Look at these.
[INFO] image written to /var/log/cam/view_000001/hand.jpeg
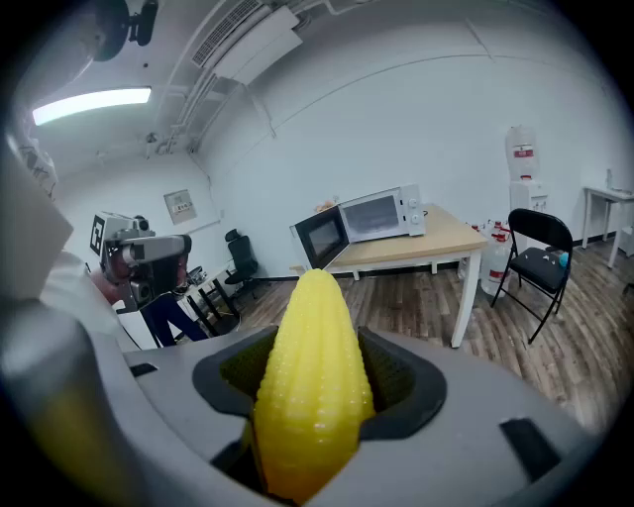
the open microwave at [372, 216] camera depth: 0.78 m
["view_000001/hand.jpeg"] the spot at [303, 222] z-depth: 0.59 m
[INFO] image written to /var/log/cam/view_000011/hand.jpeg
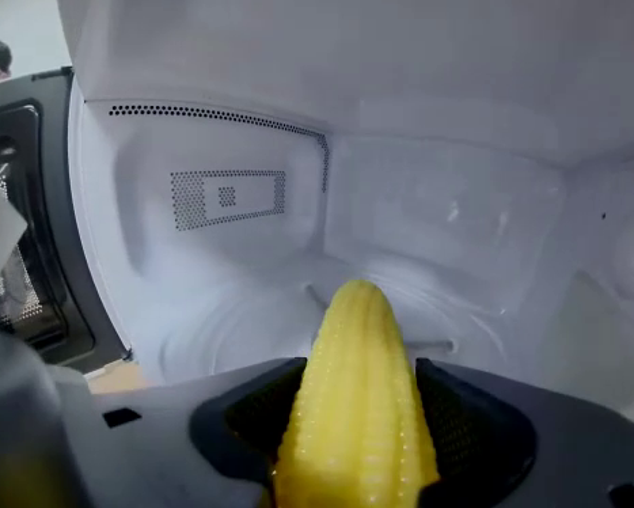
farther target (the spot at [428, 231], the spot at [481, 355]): The spot at [428, 231]
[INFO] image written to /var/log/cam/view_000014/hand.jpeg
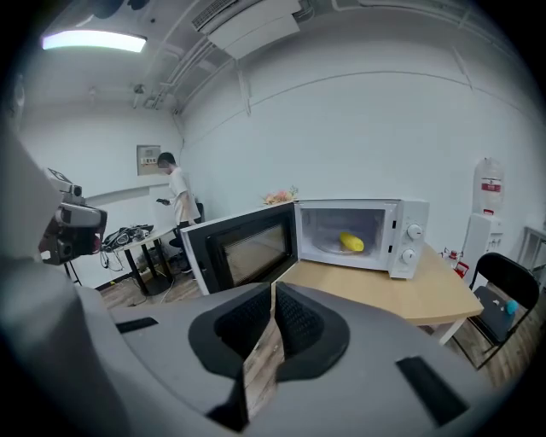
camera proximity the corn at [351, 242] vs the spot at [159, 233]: The corn at [351, 242]
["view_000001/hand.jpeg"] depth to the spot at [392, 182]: 1.27 m
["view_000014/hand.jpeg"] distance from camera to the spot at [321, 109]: 0.95 m
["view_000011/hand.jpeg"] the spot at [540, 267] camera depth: 0.13 m
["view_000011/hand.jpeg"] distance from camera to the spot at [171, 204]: 0.17 m
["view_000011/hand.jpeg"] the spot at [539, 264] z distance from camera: 0.13 m
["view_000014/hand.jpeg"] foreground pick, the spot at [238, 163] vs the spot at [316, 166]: The spot at [316, 166]
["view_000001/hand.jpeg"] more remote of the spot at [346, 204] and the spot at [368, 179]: The spot at [368, 179]
